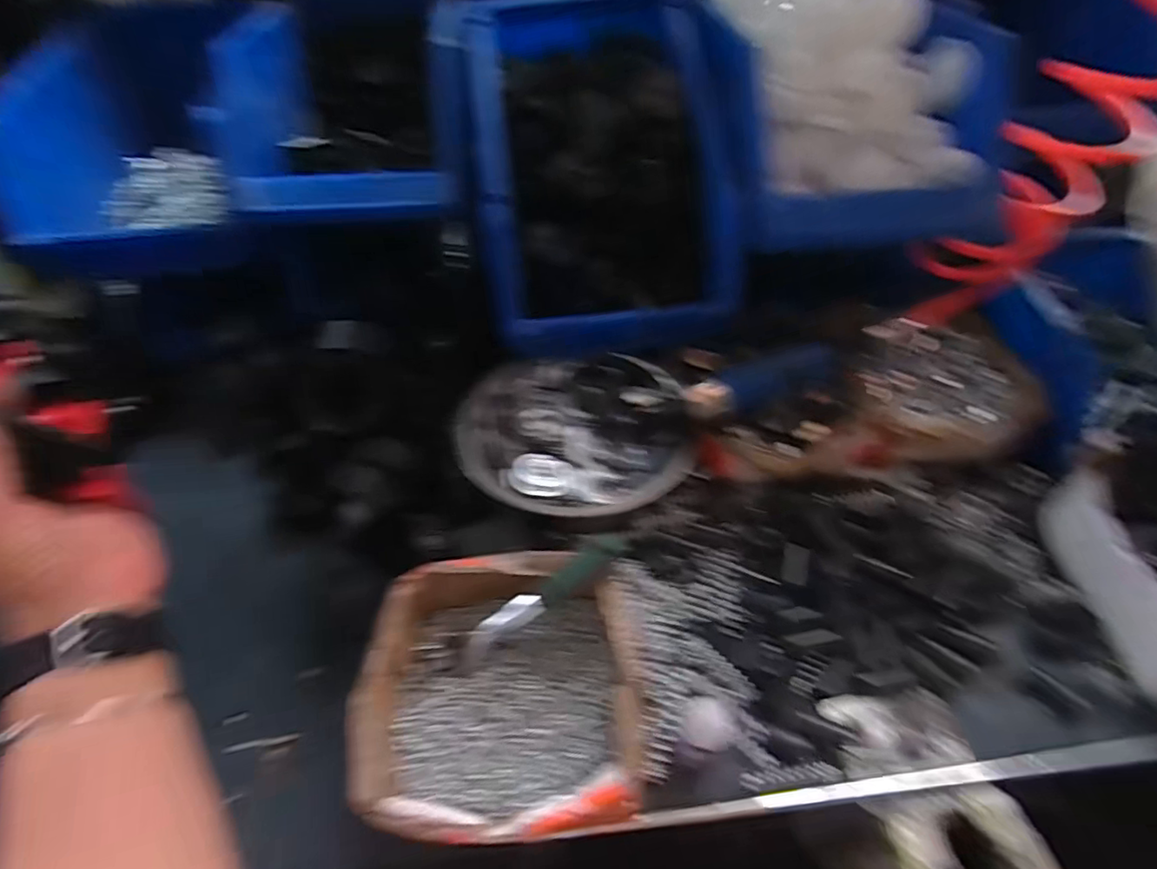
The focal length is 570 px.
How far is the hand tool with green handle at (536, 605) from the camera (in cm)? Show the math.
Edge pixels: (454, 668), (626, 534)
Actual span ≈ 14.2 cm
Span in the image = √((626 − 454)² + (668 − 534)²) = 218 px
Depth = focal length × actual span ÷ span in the image = 570 × 14.2 ÷ 218 = 37.1 cm
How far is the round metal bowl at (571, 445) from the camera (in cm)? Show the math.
Edge pixels: (450, 444), (690, 424)
Actual span ≈ 20.0 cm
Span in the image = √((690 − 450)² + (444 − 424)²) = 241 px
Depth = focal length × actual span ÷ span in the image = 570 × 20.0 ÷ 241 = 47.3 cm
